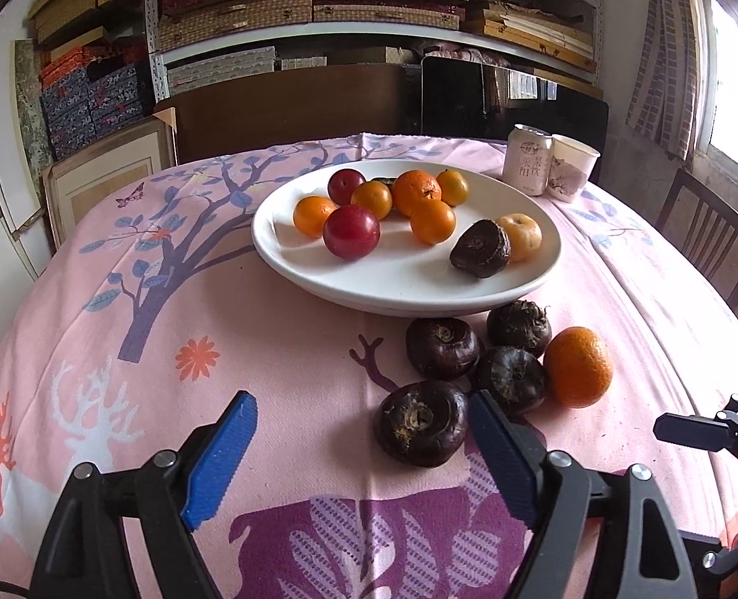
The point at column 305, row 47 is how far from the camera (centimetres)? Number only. 90.4
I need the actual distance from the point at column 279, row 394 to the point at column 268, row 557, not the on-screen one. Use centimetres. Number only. 8.8
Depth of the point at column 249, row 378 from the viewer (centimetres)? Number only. 16.6
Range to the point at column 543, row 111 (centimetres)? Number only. 96.6
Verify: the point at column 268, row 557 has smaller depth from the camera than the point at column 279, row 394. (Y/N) Y
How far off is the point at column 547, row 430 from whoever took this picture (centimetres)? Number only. 14.3
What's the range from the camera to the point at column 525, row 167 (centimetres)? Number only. 34.7
